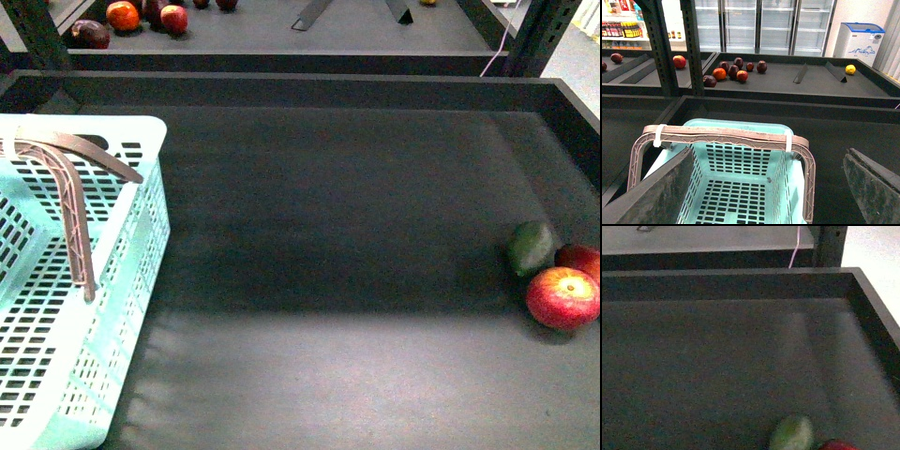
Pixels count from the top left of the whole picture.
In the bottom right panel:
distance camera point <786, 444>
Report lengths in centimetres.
51.3 cm
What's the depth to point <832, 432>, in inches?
23.1 in
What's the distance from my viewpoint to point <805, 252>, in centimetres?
93.8 cm
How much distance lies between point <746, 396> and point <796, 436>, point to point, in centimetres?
14.2 cm
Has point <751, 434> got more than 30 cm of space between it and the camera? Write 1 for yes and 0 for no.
1
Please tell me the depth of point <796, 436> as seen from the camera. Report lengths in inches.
20.5 in
